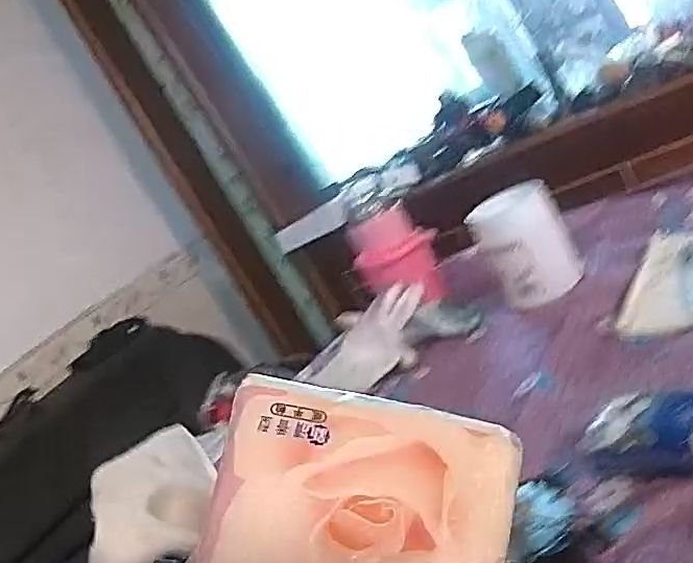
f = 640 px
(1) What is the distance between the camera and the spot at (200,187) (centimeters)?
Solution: 187.8 cm.
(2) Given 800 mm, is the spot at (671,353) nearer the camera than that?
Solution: yes
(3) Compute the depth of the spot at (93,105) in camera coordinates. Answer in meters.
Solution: Roughly 1.961 m.
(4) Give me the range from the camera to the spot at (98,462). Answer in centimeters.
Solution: I'd estimate 139.7 cm.
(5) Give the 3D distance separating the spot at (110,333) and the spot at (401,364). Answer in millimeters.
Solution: About 1270 mm.
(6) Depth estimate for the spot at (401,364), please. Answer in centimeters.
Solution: Looks like 65.8 cm.
